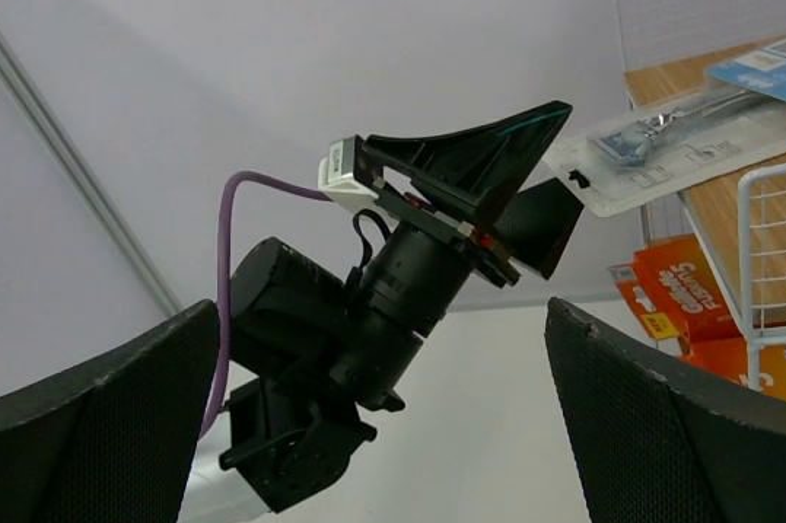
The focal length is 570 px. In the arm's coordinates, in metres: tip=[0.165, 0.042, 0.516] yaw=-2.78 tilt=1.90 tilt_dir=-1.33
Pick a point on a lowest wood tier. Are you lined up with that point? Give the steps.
Lowest wood tier: pixel (710, 200)
Spot straight below the gripper: (470, 515)
Error right in the image ≈ 0.149 m
Error up in the image ≈ 0.143 m
Image right, in the arm's axes = (cos(yaw), sin(yaw)) = (cos(-2.78), sin(-2.78)) = (-0.935, -0.354)
Image up, in the arm's axes = (-sin(yaw), cos(yaw)) = (0.354, -0.935)
Move = error right × image right + error up × image up = 0.149 × (-0.935, -0.354) + 0.143 × (0.354, -0.935) = (-0.089, -0.186) m
New position = tip + move = (0.165, 0.042) + (-0.089, -0.186) = (0.076, -0.144) m
Distance to move = √((-0.089)² + (-0.186)²) = 0.206 m
Lined up (within 0.02 m)? 0.206 ≥ 0.02, so no
